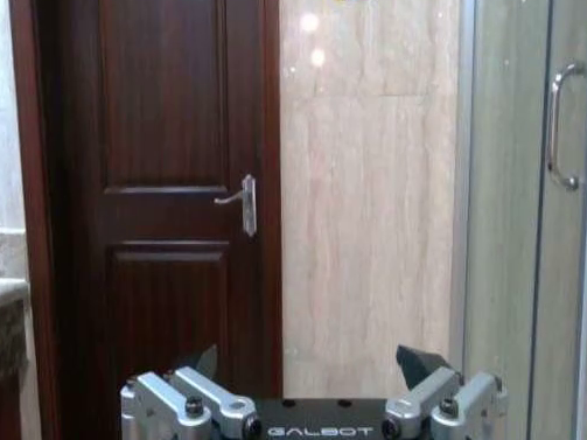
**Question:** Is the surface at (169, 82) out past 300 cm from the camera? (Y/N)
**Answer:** N

